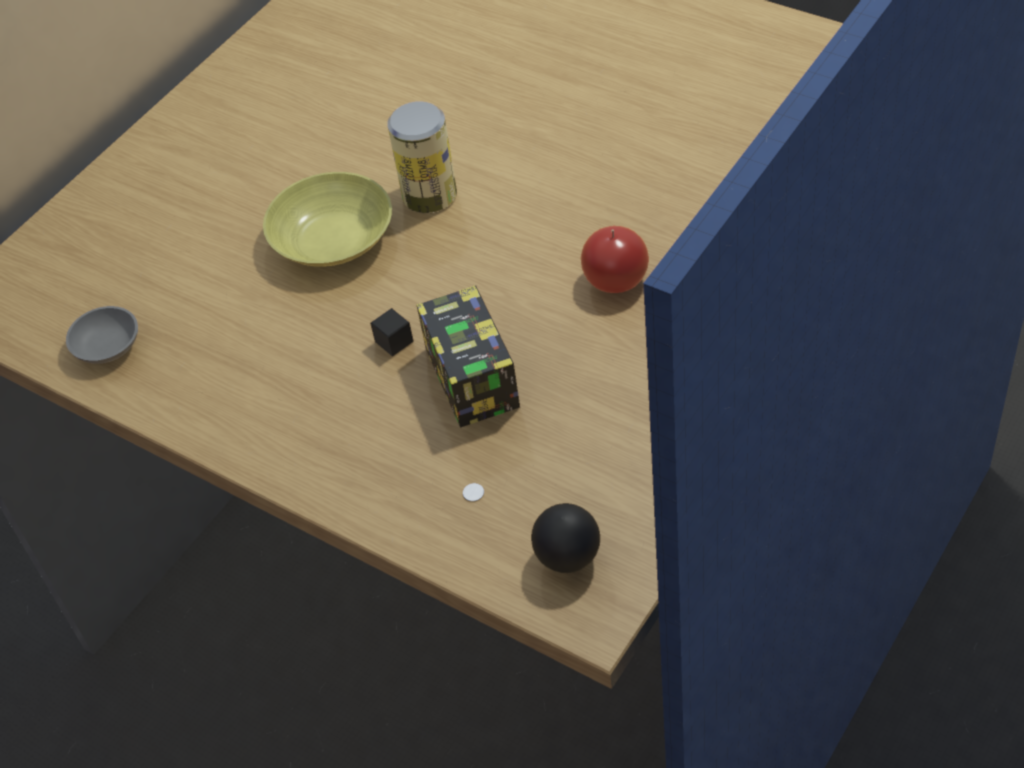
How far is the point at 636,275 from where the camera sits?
1.715 metres

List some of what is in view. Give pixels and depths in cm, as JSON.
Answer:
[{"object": "block", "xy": [392, 332], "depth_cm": 170.0}]

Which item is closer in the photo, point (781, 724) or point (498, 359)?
point (498, 359)

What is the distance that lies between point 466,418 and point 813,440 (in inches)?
15.10

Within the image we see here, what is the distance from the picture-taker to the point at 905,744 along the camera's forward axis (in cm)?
219.9

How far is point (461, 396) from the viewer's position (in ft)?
5.295

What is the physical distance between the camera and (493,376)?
160.8cm

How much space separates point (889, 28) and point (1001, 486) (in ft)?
4.743

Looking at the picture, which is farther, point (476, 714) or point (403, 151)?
point (476, 714)

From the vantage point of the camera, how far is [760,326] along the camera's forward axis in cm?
116.6

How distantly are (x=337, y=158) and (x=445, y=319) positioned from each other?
0.387 metres

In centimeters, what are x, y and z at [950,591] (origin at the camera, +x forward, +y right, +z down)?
(234.8, 65.4, 30.9)

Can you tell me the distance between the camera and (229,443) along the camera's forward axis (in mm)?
1667

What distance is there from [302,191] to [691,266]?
961mm

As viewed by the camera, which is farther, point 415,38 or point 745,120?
point 415,38

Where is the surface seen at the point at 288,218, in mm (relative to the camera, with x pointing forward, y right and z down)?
(1859, -264, -195)

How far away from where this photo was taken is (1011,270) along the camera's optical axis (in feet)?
6.527

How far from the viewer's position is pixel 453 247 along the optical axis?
1.823 metres
